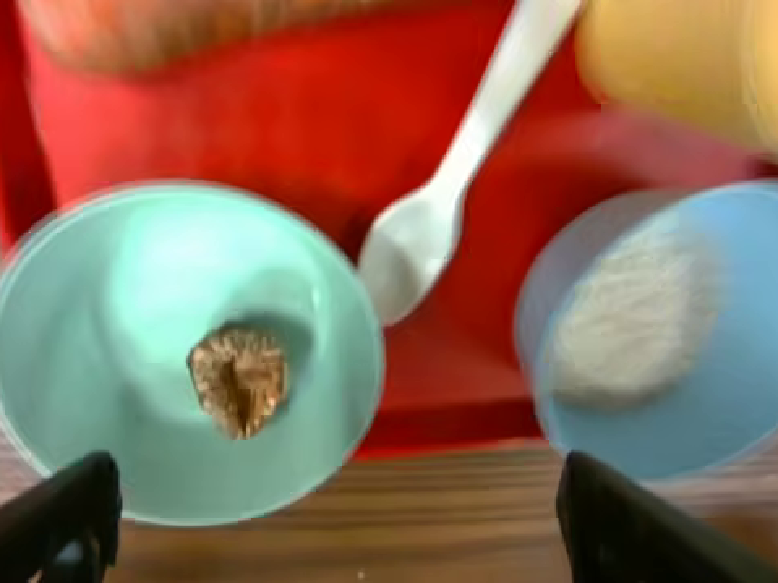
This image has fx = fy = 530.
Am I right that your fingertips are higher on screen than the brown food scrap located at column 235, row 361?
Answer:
no
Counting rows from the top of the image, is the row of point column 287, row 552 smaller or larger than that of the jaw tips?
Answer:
larger
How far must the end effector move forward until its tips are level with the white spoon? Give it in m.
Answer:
0.114 meters
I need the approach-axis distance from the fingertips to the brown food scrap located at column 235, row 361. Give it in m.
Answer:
0.086 meters
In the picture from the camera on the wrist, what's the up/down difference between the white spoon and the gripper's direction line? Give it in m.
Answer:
up 0.008 meters
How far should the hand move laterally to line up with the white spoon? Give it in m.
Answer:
right 0.027 meters
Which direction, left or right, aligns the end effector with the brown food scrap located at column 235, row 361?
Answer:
left
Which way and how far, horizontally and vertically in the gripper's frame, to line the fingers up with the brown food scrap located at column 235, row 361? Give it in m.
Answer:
left 0.037 meters / down 0.032 meters
